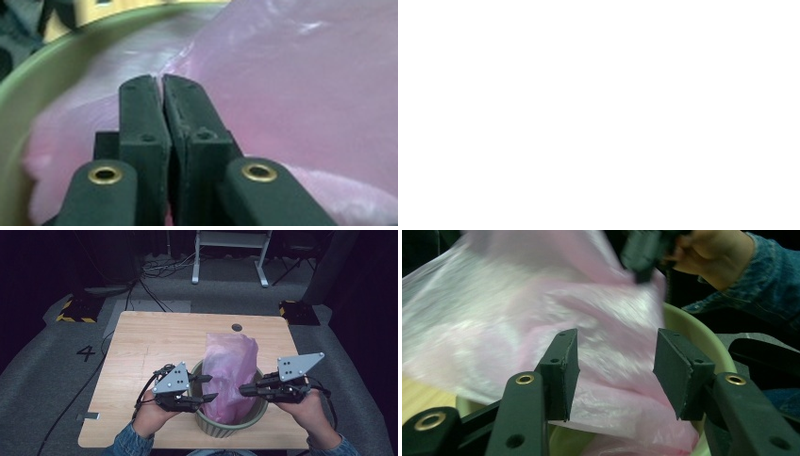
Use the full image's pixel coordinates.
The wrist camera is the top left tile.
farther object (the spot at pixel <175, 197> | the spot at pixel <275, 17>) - the spot at pixel <275, 17>
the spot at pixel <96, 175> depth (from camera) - 6.9 cm
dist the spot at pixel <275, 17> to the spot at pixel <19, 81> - 12.1 cm
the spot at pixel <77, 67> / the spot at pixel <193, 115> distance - 13.7 cm
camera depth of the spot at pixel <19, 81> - 18.1 cm
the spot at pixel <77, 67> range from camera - 20.7 cm
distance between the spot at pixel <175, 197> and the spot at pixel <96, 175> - 2.1 cm
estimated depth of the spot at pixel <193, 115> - 8.8 cm
